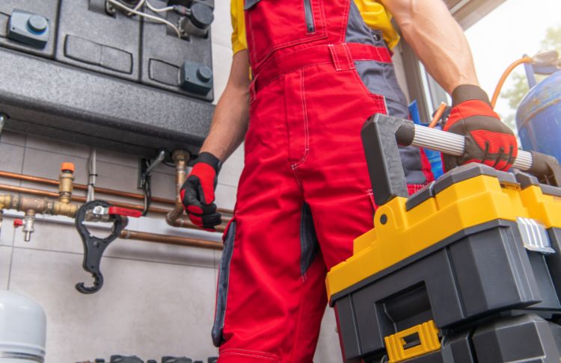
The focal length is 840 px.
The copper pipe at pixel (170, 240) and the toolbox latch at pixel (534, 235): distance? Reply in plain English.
roughly 1.28 m

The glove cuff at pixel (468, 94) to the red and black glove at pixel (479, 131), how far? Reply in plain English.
approx 0.19 m

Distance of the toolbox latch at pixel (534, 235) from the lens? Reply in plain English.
Around 1.22 m.

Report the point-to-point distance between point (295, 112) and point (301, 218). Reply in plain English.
I'd say 0.23 m.

